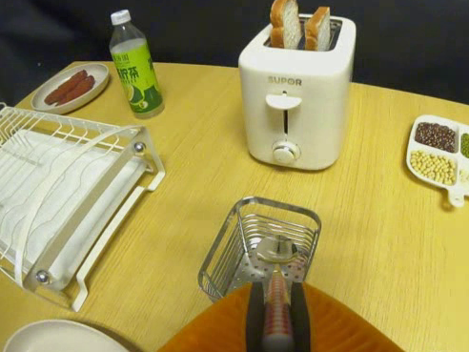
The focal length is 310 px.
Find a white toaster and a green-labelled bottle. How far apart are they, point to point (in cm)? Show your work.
White toaster: pixel (295, 78), depth ≈ 30.0 cm
Green-labelled bottle: pixel (131, 48), depth ≈ 40.0 cm
Offset in the image plane ≈ 26.0 cm
Depth offset = 40.0 − 30.0 = 10.0 cm
Total distance = √(offset in the image plane² + depth offset²) = √(26.0² + 10.0²) = 27.9 cm
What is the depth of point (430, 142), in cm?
41.0
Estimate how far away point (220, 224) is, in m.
0.339
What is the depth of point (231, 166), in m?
0.407
